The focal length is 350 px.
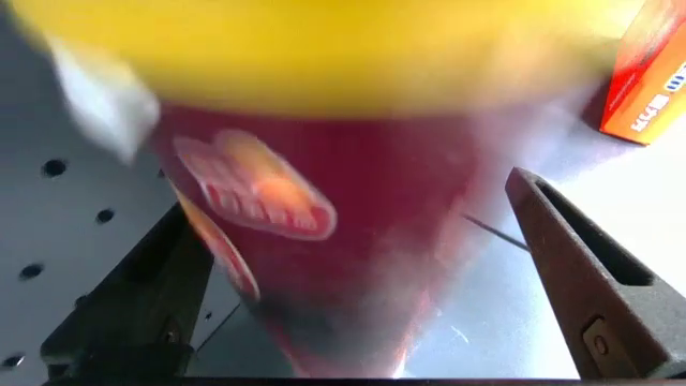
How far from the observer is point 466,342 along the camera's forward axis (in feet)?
0.627

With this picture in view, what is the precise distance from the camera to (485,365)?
18.5 centimetres

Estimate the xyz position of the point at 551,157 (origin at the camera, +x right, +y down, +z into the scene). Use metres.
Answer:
(0.162, -0.031, 0.270)

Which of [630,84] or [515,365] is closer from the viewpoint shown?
[515,365]

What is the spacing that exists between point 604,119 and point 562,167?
69mm

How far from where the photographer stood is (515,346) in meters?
0.190

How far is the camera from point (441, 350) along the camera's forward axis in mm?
191

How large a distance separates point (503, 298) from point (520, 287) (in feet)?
0.046

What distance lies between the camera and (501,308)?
203 millimetres

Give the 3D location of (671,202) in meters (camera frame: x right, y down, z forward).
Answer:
(0.231, 0.004, 0.243)

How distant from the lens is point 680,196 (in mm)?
247

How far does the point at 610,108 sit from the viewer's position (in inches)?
11.09

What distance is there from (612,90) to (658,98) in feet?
0.152

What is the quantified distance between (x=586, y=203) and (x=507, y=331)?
0.383ft

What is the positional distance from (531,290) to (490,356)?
5.2cm

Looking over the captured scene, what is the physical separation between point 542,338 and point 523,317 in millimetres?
14

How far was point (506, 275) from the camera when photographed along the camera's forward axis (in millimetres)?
216

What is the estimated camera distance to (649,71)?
0.782ft

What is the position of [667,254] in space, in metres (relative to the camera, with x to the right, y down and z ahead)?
(0.205, 0.037, 0.219)
